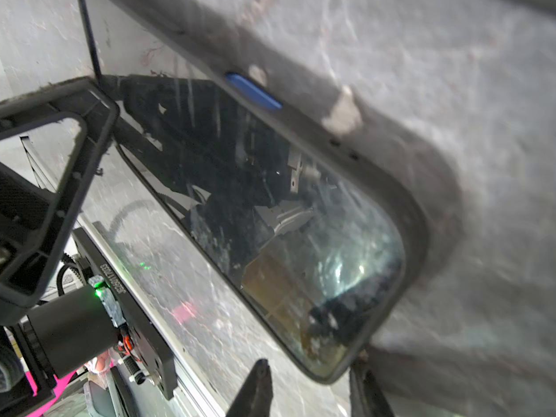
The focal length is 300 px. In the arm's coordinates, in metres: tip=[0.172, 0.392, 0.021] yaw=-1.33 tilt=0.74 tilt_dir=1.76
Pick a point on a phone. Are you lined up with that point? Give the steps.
Phone: at (323, 290)
Going straight down, the gripper lands at: (330, 351)
Offset right in the picture ≈ 0.005 m (as if seen from straight overhead; perspective puts the point's pixel left of the landing spot)
Offset up in the picture ≈ 0.035 m
Picture right, in the arm's axes = (cos(yaw), sin(yaw)) = (cos(-1.33), sin(-1.33)) = (0.238, -0.971)
Picture up, in the arm's axes = (-sin(yaw), cos(yaw)) = (0.971, 0.238)
Move = offset right × picture right + offset up × picture up = 0.005 × (0.238, -0.971) + 0.035 × (0.971, 0.238) = (0.035, 0.003) m
New position = tip + move = (0.172, 0.392) + (0.035, 0.003) = (0.207, 0.395) m
Length of the move = √(0.035² + 0.003²) = 0.035 m
Lined up (within 0.02 m)? 0.035 ≥ 0.02, so no
